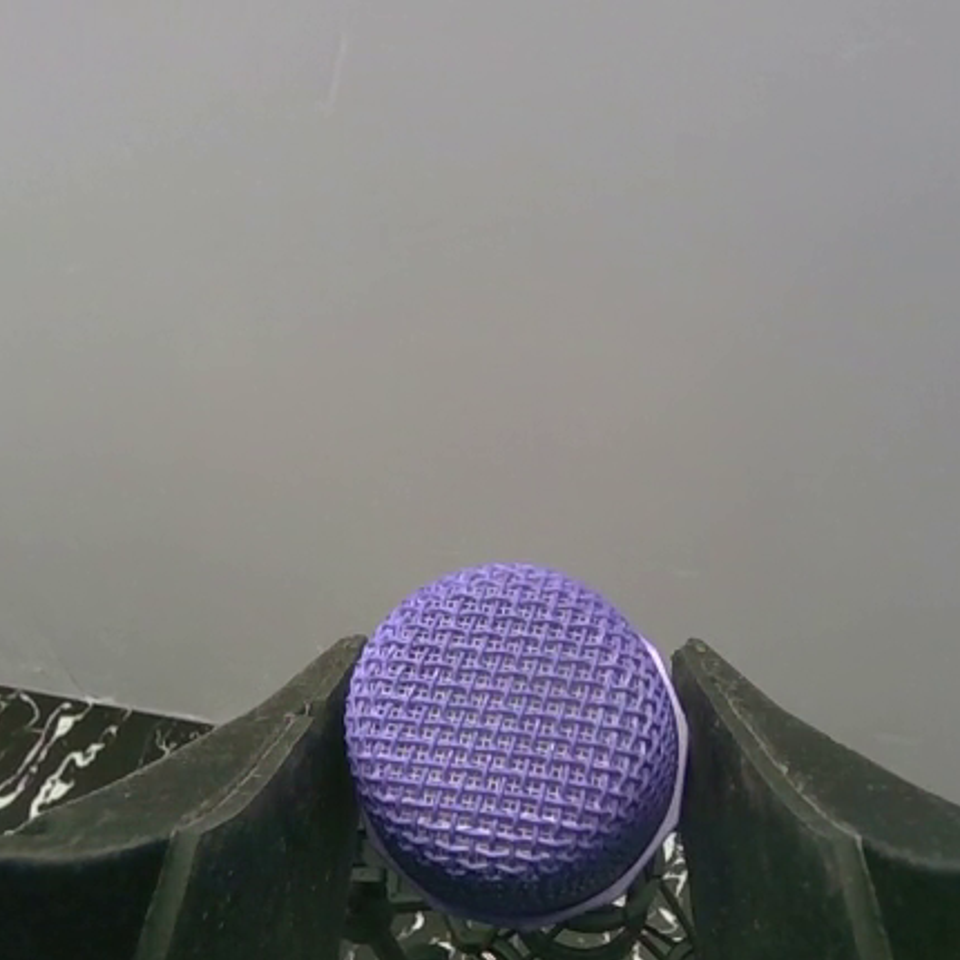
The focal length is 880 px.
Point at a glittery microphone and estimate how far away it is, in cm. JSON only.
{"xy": [514, 715], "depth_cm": 11.4}
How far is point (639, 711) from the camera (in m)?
0.115
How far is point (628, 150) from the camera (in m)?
0.312
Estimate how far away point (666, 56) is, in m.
0.287
